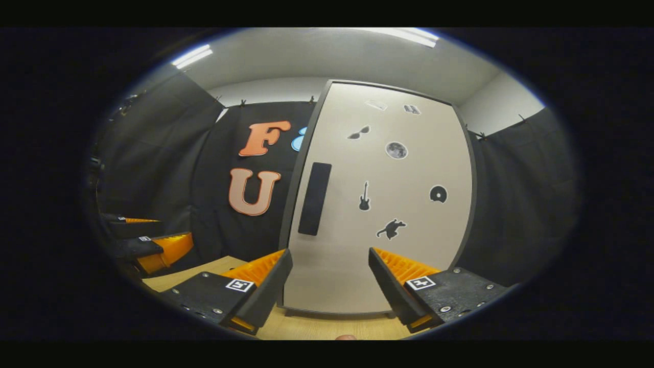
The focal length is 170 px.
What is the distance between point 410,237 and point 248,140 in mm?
1046

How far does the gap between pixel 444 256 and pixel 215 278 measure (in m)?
0.391

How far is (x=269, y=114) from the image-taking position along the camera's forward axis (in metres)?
0.974

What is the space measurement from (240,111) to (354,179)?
1168mm

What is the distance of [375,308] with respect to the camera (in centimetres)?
26.3

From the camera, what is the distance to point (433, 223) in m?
0.281

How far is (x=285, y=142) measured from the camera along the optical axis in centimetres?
91.7

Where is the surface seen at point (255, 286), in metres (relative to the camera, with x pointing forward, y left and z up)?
(0.071, 0.042, -0.065)

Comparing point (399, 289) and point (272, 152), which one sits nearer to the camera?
point (399, 289)

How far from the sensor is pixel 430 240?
0.902 feet

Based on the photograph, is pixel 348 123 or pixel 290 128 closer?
pixel 348 123

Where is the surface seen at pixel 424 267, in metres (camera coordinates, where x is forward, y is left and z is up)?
(0.088, -0.069, -0.064)

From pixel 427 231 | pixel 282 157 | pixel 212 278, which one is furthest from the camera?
pixel 282 157

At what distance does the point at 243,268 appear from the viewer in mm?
93

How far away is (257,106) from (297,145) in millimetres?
551

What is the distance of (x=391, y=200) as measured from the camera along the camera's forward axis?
0.299 meters

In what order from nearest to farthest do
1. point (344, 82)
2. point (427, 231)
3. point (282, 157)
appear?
1. point (427, 231)
2. point (344, 82)
3. point (282, 157)

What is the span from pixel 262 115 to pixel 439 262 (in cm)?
126.1

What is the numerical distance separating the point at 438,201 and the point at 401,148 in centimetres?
15.4

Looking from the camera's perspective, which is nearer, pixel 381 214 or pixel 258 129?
pixel 381 214

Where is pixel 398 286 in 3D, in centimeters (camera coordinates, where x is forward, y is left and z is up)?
(7.3, -4.1, -6.6)

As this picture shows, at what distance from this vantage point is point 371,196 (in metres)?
0.304

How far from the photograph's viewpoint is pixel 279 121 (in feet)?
3.118
